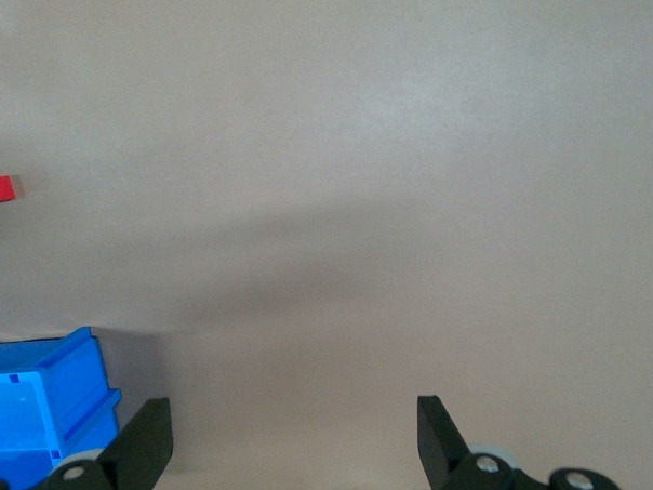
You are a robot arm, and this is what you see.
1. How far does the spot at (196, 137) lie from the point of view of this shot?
The spot at (196, 137) sits 610 millimeters from the camera.
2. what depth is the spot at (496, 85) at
The camera sees the spot at (496, 85) at a depth of 564 millimeters.
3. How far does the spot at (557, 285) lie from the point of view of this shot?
From the viewpoint of this photo, the spot at (557, 285) is 611 millimeters away.
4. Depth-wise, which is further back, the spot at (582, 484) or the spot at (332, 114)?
Given the spot at (582, 484) and the spot at (332, 114), the farther one from the lens is the spot at (332, 114).
